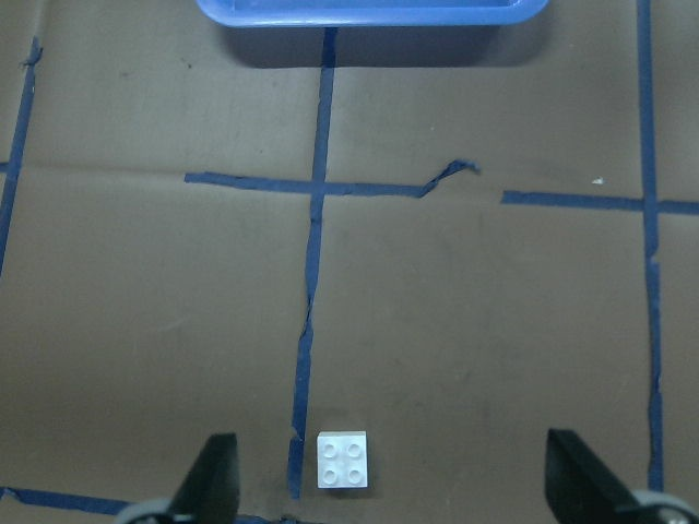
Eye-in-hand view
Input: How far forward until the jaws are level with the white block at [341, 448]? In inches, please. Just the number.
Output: 6
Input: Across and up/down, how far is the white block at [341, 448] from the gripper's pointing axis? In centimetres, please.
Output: left 2; down 8
